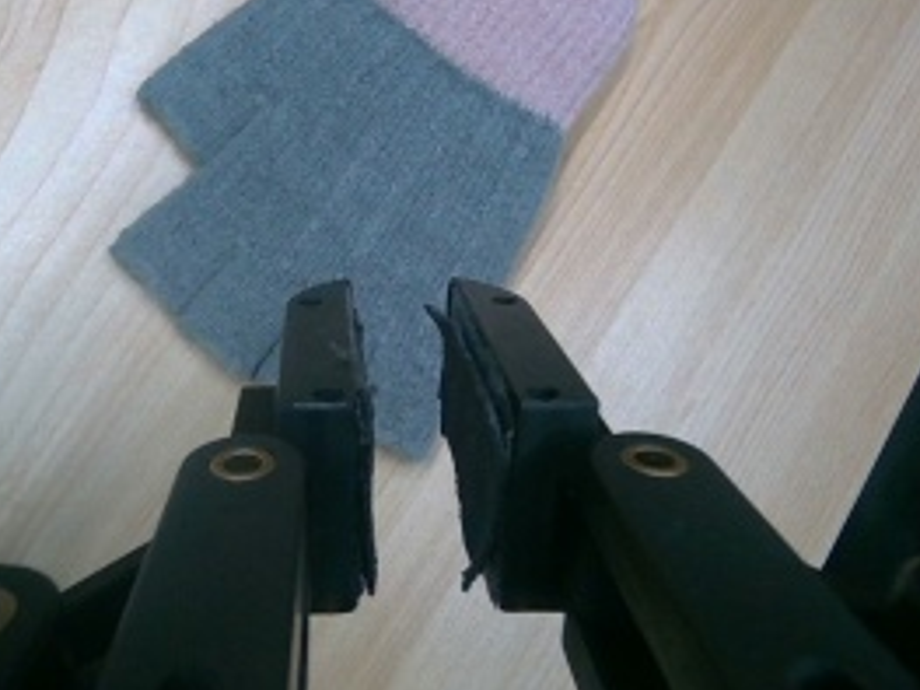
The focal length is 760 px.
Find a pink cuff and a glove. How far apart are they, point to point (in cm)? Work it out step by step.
Pink cuff: at (515, 5), depth ≈ 21.8 cm
Glove: at (369, 106), depth ≈ 20.3 cm
Gap across the image ≈ 5.5 cm
Depth gap = 21.8 − 20.3 = 1.5 cm
Total distance = √(gap across the image² + depth gap²) = √(5.5² + 1.5²) = 5.7 cm
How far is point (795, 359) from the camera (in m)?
0.211
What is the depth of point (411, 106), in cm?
20.5
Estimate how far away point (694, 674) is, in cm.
5.3
